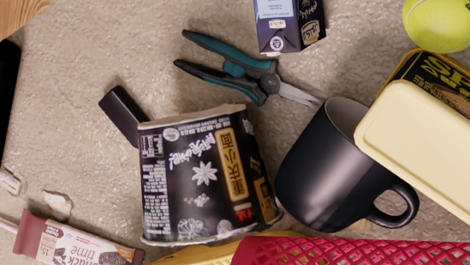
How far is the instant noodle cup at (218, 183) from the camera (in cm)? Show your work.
Endpoints: (142, 241), (282, 211)
Actual size ≈ 13.4 cm
Apparent size = sqrt((282 - 142)^2 + (241 - 211)^2) = 143 px
Focal length ≈ 790 px
Distance = focal length * actual size / apparent size = 790 * 13.4 / 143 = 74.0 cm
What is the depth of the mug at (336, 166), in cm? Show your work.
Endpoints: (274, 192), (417, 192)
Actual size ≈ 12.6 cm
Apparent size = 417 - 274 = 143 px
Distance = focal length * actual size / apparent size = 790 * 12.6 / 143 = 69.6 cm
